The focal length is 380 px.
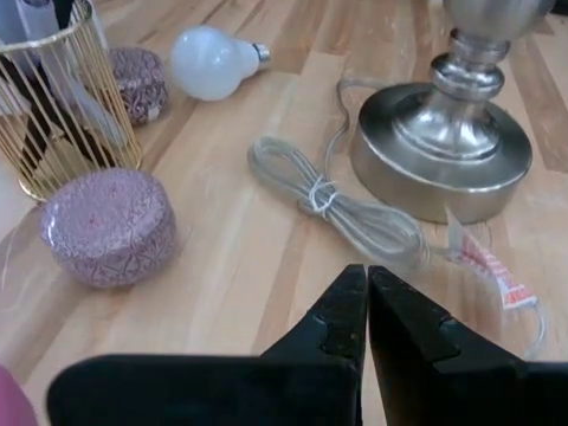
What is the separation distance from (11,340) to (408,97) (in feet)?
0.96

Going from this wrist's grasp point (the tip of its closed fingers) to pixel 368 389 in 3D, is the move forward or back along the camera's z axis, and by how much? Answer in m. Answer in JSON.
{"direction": "forward", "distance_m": 0.091}

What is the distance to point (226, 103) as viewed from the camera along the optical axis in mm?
346

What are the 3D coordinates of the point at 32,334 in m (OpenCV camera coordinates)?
(-0.131, 0.064, 0.211)

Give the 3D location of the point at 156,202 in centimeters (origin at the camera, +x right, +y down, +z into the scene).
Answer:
(-6.8, -0.5, 21.4)

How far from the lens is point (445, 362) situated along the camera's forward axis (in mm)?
53

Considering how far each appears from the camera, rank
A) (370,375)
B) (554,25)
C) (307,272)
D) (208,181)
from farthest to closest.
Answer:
(554,25) → (208,181) → (307,272) → (370,375)

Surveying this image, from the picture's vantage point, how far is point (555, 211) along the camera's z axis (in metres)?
0.27

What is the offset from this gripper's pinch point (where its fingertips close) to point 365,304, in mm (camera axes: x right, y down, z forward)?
(-3, 0, -26)

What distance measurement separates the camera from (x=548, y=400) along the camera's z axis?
3.2 cm

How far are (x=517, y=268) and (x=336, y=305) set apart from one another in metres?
0.21

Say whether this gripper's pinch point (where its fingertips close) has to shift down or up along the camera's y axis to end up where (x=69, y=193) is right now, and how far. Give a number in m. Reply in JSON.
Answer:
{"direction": "up", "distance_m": 0.031}

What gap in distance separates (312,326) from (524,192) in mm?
281

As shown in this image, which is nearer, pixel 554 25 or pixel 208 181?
pixel 208 181

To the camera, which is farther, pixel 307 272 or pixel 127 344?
pixel 307 272

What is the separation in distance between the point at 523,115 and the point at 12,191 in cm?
42.6

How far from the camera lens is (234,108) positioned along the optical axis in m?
0.34

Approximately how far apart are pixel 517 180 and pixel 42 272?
30.7cm

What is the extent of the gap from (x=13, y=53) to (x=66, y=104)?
0.123 ft

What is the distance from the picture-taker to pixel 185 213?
10.39 inches

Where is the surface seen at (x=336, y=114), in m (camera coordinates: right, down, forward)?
(0.048, -0.088, 0.340)

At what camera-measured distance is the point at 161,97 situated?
31.8cm

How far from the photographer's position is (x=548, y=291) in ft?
0.73

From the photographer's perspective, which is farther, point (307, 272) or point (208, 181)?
point (208, 181)

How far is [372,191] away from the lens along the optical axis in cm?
27.8

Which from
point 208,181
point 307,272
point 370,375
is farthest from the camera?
point 208,181

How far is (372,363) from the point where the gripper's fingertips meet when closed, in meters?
0.12
